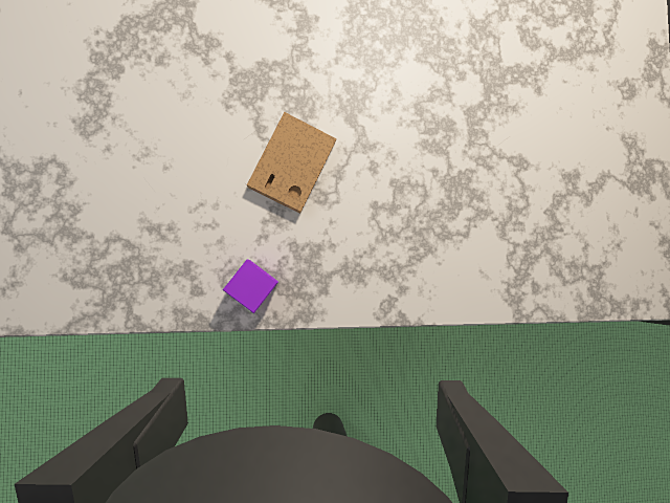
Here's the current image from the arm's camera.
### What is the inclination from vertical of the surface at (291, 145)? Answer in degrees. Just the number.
90

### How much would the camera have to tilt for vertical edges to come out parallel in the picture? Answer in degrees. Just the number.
83

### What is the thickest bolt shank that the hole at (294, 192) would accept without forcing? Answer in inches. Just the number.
0.6

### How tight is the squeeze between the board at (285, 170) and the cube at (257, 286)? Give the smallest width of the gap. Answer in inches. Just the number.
2.9

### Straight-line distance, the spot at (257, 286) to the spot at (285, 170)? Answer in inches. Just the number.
5.4

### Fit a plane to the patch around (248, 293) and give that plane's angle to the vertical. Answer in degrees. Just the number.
90

